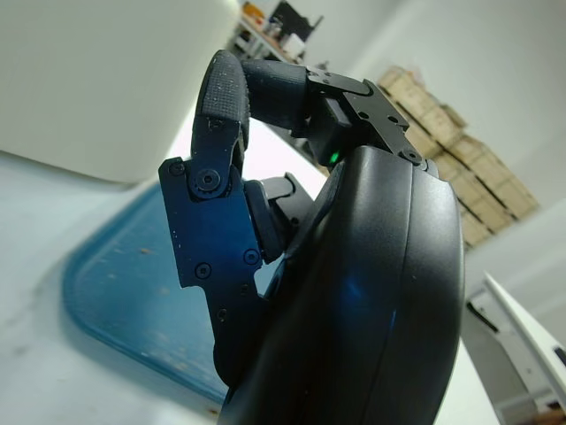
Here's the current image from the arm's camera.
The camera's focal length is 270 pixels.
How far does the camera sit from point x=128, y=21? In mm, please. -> 145 millimetres.
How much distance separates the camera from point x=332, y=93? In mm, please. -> 103 millimetres.
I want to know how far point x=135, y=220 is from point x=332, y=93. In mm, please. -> 179 millimetres.
